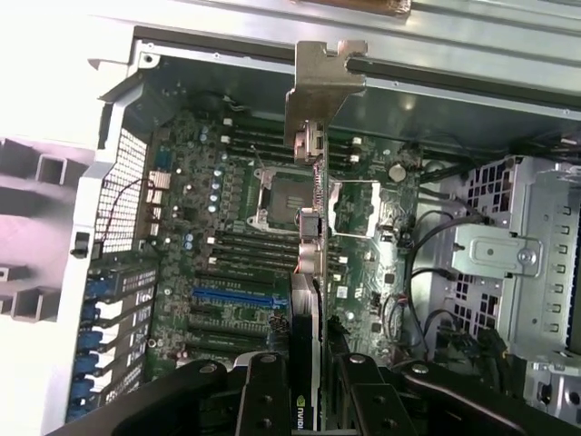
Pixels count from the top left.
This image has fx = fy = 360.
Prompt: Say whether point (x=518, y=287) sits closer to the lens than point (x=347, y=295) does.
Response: Yes

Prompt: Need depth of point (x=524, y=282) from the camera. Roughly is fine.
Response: ~342 millimetres

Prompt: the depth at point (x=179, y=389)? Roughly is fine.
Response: ~88 millimetres

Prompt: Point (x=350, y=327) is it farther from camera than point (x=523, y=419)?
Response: Yes

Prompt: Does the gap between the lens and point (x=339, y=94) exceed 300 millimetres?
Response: No

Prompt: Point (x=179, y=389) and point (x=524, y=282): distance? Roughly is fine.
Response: ~360 millimetres

